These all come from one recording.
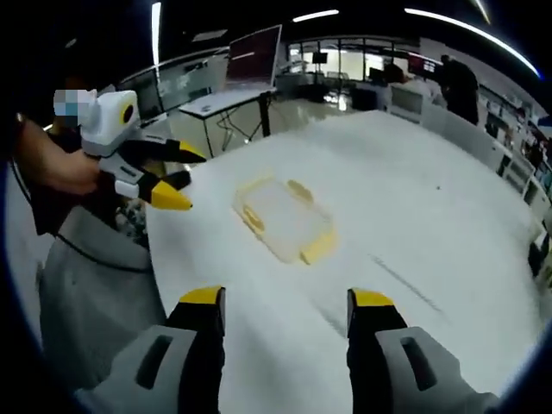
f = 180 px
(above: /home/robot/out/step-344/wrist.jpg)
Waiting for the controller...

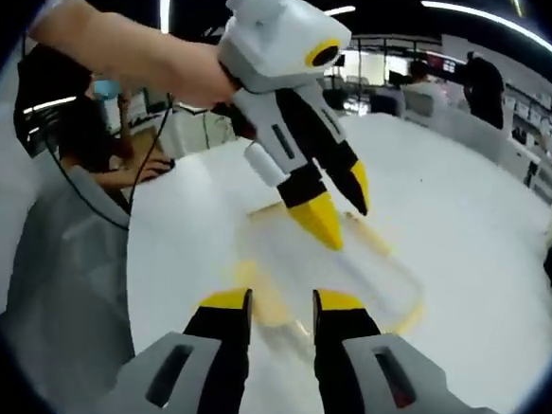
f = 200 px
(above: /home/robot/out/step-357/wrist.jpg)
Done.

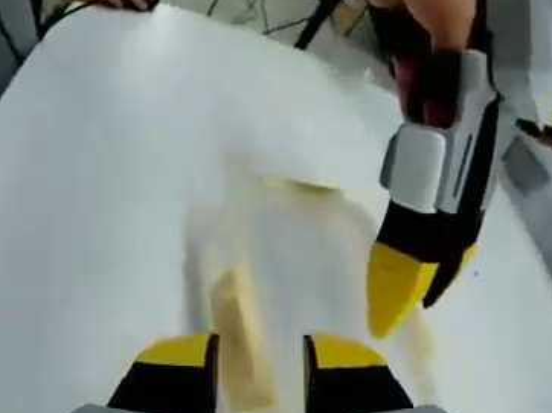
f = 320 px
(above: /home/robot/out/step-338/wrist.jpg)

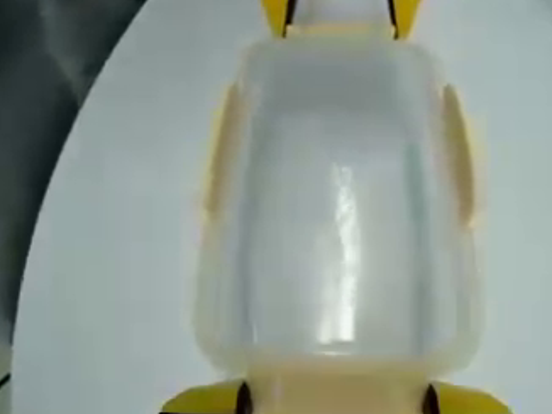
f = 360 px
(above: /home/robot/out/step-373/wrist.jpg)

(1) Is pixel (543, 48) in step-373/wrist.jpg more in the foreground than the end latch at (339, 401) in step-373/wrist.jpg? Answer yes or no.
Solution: no
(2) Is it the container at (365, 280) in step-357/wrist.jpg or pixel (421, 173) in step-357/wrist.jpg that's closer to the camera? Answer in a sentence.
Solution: Of the two, the container at (365, 280) in step-357/wrist.jpg and pixel (421, 173) in step-357/wrist.jpg, the one nearest the camera is the container at (365, 280) in step-357/wrist.jpg.
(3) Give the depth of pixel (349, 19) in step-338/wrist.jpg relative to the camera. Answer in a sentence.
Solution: The distance from the camera to pixel (349, 19) in step-338/wrist.jpg is 172.8 in.
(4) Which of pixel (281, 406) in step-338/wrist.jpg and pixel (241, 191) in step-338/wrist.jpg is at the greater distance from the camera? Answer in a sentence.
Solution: Between pixel (241, 191) in step-338/wrist.jpg and pixel (281, 406) in step-338/wrist.jpg, the one that lies farther from the camera is pixel (241, 191) in step-338/wrist.jpg.
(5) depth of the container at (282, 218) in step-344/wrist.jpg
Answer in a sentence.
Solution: By my estimate, the container at (282, 218) in step-344/wrist.jpg is 11.7 in from the camera.
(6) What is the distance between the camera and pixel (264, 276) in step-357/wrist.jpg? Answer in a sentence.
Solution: The camera sees pixel (264, 276) in step-357/wrist.jpg at a depth of 9.1 in.
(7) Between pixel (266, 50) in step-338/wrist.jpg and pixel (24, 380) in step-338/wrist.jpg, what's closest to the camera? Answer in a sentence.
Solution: When pixel (266, 50) in step-338/wrist.jpg and pixel (24, 380) in step-338/wrist.jpg are compared by distance to the camera, the closer is pixel (24, 380) in step-338/wrist.jpg.
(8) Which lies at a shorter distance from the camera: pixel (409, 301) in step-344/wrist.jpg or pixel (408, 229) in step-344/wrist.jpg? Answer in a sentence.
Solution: Comparing how far pixel (409, 301) in step-344/wrist.jpg and pixel (408, 229) in step-344/wrist.jpg are from the camera, the nearer is pixel (409, 301) in step-344/wrist.jpg.
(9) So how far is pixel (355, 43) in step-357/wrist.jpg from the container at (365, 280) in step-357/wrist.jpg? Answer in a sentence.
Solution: The segment joining pixel (355, 43) in step-357/wrist.jpg and the container at (365, 280) in step-357/wrist.jpg has a length of 247.1 in.
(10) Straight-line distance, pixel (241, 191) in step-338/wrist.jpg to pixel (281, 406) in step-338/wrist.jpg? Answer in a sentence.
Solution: The Euclidean distance from pixel (241, 191) in step-338/wrist.jpg to pixel (281, 406) in step-338/wrist.jpg measures 6.8 in.
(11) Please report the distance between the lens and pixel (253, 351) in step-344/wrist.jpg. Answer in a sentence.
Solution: From where the picture was taken, pixel (253, 351) in step-344/wrist.jpg is about 6.2 in away.
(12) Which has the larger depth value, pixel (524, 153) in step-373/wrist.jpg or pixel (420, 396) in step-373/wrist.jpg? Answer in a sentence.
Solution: Of pixel (524, 153) in step-373/wrist.jpg and pixel (420, 396) in step-373/wrist.jpg, the more distant from the viewpoint is pixel (524, 153) in step-373/wrist.jpg.
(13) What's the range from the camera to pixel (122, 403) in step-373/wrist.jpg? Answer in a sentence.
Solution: Pixel (122, 403) in step-373/wrist.jpg lies at roughly 7.0 in from the camera.
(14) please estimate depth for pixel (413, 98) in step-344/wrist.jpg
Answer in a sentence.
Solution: Pixel (413, 98) in step-344/wrist.jpg has a depth from the camera of 51.1 in.
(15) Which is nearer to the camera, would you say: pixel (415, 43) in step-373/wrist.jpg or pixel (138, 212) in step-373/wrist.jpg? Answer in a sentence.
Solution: Comparing how far pixel (415, 43) in step-373/wrist.jpg and pixel (138, 212) in step-373/wrist.jpg are from the camera, the nearer is pixel (138, 212) in step-373/wrist.jpg.
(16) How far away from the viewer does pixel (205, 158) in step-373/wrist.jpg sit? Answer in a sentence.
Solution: The estimated depth of pixel (205, 158) in step-373/wrist.jpg from the camera is 9.6 in.
